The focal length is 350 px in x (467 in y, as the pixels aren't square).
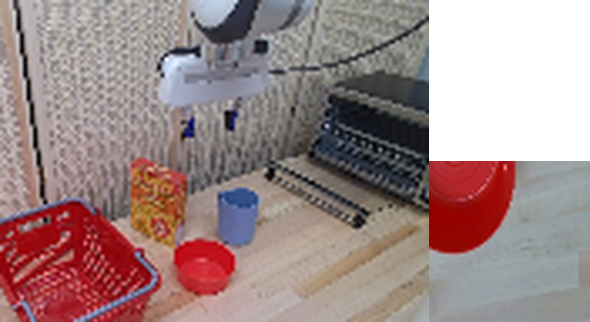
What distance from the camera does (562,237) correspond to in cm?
37.8

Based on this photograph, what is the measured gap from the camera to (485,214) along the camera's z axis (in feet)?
1.120

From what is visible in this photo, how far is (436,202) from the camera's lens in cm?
35.2

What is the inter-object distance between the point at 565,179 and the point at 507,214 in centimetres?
6.4

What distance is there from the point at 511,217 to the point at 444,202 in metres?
0.068

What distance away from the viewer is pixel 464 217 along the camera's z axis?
1.152ft

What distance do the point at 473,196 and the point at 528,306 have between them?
0.401 ft

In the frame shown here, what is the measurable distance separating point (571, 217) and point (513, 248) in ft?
0.216

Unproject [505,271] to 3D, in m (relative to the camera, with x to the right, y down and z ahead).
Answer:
(-0.005, 0.025, 0.394)

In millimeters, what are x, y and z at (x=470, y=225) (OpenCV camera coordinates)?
(-38, -12, 344)

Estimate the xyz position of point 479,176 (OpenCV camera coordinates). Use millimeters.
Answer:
(-30, -48, 347)

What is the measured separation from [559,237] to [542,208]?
33 millimetres

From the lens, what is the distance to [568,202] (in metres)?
0.362

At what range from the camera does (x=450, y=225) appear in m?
0.347

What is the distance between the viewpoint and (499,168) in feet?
1.110

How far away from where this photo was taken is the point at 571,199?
1.184 feet

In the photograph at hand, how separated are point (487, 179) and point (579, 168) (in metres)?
0.091

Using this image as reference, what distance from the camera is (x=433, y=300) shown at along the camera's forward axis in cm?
40.8
